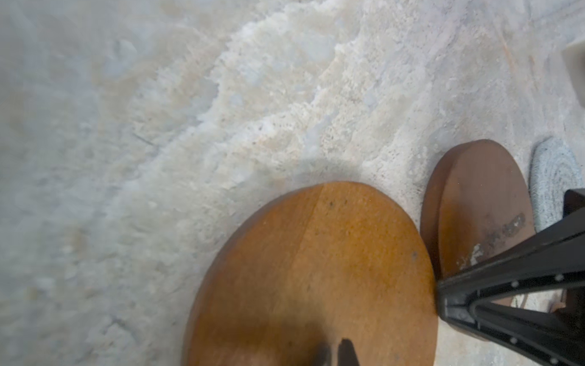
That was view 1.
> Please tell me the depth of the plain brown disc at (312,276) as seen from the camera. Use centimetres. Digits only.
10
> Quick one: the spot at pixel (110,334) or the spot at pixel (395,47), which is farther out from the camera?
spot at pixel (395,47)
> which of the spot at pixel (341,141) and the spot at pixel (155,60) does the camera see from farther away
spot at pixel (341,141)
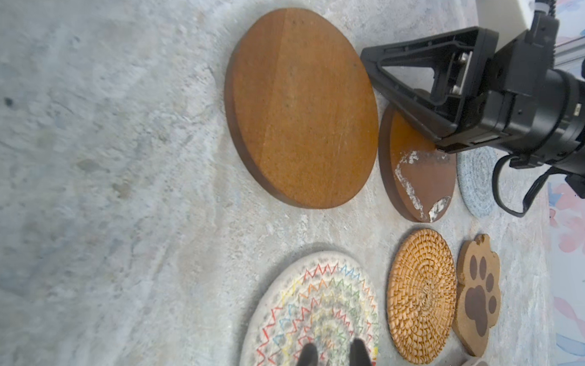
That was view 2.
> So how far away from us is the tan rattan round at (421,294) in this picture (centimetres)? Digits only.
23
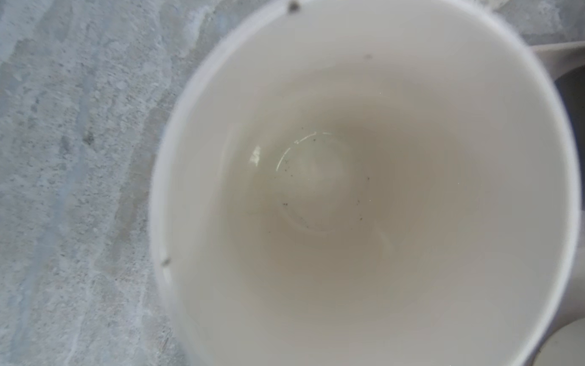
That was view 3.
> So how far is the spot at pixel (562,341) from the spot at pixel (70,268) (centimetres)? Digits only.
28
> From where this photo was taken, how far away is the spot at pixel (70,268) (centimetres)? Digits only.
16
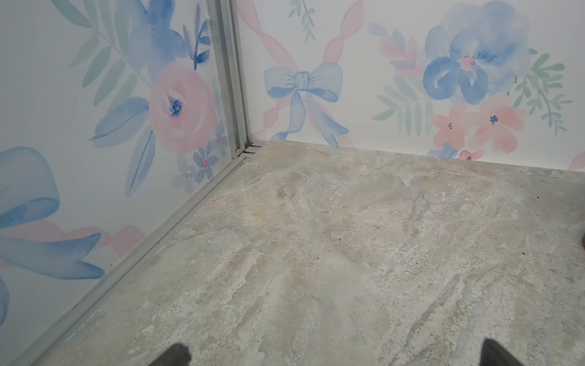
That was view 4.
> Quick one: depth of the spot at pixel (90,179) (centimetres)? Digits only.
33
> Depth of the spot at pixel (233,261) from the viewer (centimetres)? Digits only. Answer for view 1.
9
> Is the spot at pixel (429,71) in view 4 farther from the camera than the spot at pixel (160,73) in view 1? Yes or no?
yes
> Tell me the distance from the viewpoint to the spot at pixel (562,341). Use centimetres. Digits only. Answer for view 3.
15
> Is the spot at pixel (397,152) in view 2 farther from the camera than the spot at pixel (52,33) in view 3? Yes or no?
yes
